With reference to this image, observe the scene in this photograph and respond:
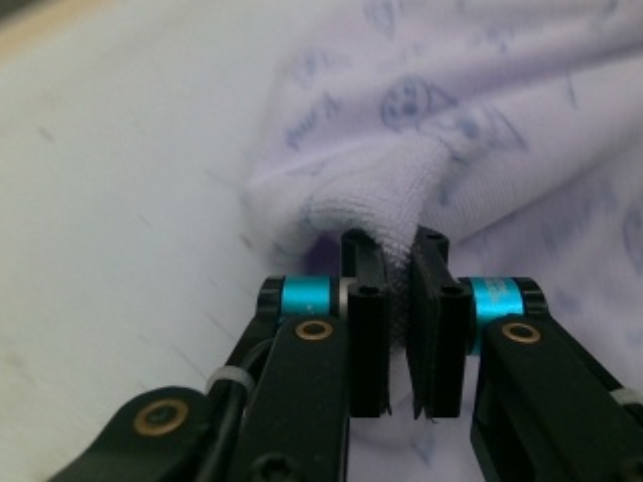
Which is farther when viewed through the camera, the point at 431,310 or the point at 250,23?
the point at 250,23

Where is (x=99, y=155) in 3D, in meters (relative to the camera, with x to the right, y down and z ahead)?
(-0.131, -0.051, 0.265)

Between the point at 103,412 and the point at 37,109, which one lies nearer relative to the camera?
the point at 103,412

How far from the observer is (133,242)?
231 millimetres

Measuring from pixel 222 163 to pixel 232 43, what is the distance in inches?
4.42

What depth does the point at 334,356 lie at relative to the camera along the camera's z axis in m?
0.06

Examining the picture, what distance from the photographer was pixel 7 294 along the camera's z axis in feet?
0.73

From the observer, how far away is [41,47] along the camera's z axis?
0.33m

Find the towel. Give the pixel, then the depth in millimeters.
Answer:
[527,151], 155 millimeters

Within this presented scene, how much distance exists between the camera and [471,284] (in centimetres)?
8.5

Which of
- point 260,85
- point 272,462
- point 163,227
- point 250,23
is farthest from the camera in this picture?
point 250,23

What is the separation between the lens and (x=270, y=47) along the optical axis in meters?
0.31

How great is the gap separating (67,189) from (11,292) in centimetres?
6.3

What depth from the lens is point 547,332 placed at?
0.07 meters

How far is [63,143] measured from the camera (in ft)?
0.90

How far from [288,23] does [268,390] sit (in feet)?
1.04

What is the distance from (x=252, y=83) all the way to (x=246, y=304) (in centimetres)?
15.5

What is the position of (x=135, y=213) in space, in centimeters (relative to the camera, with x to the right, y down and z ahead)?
(-9.9, -1.5, 24.0)
